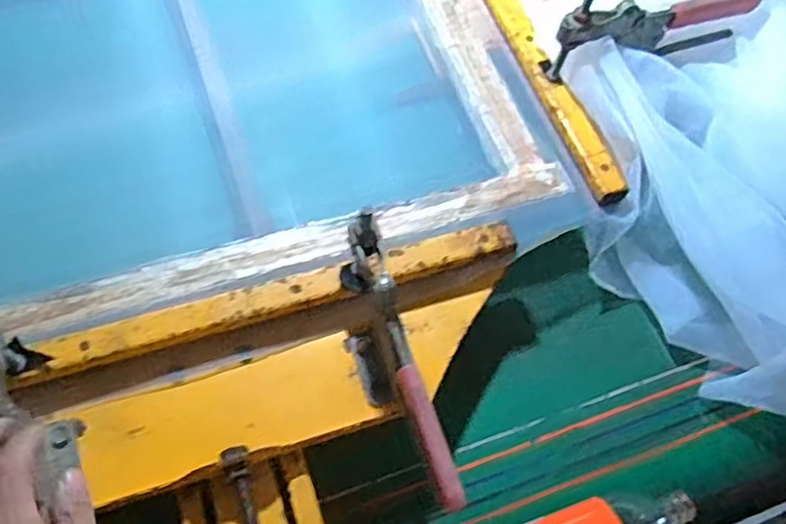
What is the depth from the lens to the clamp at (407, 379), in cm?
51.6
